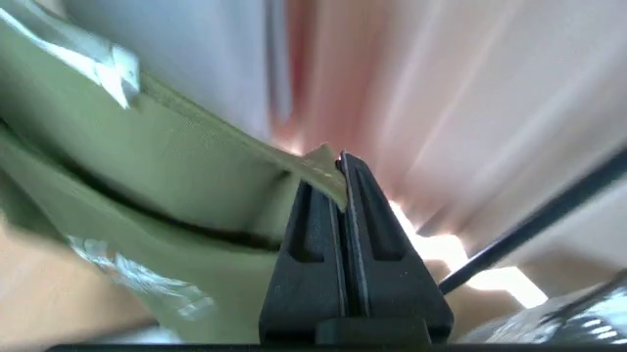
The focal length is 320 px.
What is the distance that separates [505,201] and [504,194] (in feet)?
0.07

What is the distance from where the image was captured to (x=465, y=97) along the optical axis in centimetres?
50.9

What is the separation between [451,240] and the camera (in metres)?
0.78

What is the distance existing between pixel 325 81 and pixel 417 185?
0.992ft

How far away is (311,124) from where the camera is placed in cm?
75.0

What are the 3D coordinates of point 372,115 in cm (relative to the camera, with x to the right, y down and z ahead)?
(12.0, -12.2, 63.4)

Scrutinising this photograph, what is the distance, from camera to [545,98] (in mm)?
448

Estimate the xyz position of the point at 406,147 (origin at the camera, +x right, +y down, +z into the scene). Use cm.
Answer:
(19.0, -6.1, 64.9)

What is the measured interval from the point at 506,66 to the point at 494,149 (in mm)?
151

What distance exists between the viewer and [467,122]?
53.6 cm

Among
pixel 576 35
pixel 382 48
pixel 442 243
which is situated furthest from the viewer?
pixel 442 243

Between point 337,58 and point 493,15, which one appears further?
point 337,58

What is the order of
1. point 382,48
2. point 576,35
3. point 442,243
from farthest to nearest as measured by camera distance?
point 442,243
point 382,48
point 576,35

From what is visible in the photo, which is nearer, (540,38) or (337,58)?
(540,38)

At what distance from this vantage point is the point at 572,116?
1.469 feet

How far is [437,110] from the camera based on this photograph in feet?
1.81

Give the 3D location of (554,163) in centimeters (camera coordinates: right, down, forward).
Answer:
(39.3, -2.1, 51.1)

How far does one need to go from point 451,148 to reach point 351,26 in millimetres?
282

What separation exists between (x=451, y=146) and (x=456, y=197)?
0.14 metres

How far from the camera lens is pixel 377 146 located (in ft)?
2.26

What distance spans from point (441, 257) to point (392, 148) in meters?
0.37

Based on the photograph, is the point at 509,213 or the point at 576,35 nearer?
the point at 576,35

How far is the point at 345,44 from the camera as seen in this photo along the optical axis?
55.4 centimetres
